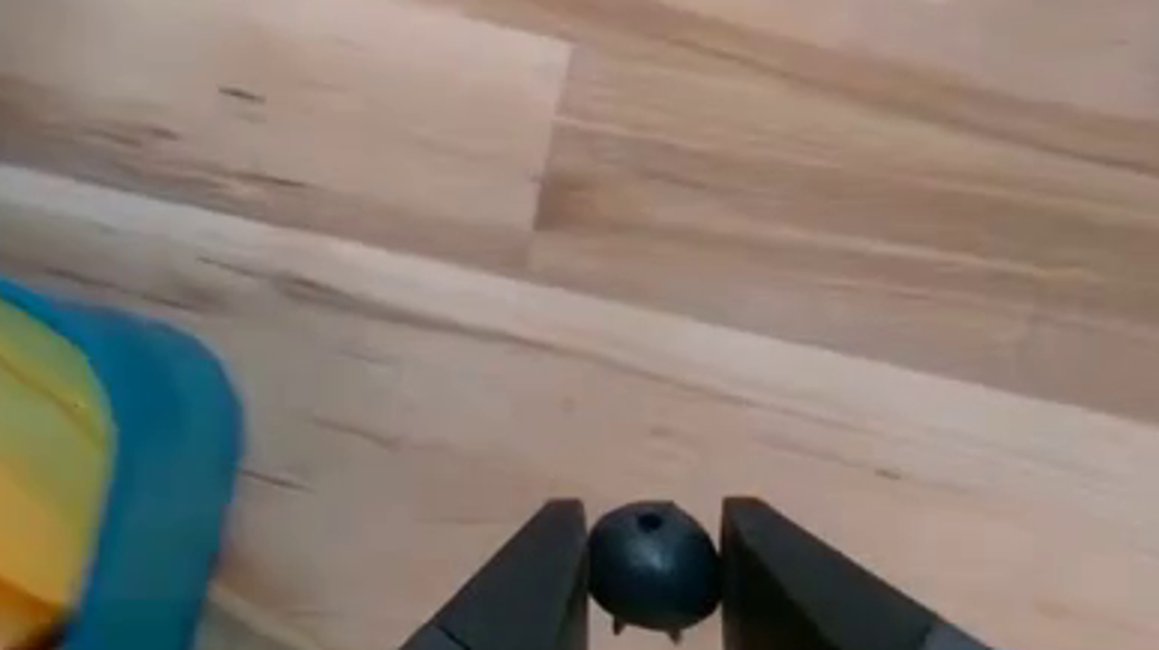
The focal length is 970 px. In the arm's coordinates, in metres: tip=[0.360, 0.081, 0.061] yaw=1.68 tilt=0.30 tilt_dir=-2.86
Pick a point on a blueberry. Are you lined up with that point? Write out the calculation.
Blueberry: pixel (651, 549)
Where the gripper would land: (668, 538)
Error right in the image: about -0.003 m
Error up in the image: about 0.001 m
Image right, in the arm's axes = (cos(yaw), sin(yaw)) = (cos(1.68), sin(1.68)) = (-0.109, 0.994)
Image up, in the arm's axes = (-sin(yaw), cos(yaw)) = (-0.994, -0.109)
Move = error right * image right + error up * image up = -0.003 * (-0.109, 0.994) + 0.001 * (-0.994, -0.109) = (-0.001, -0.003) m
Goal = tip + move = (0.360, 0.081) + (-0.001, -0.003) = (0.359, 0.078) m
Distance to move = sqrt((-0.001)^2 + (-0.003)^2) = 0.003 m
Lined up (within 0.02 m)? 0.003 < 0.02, so yes
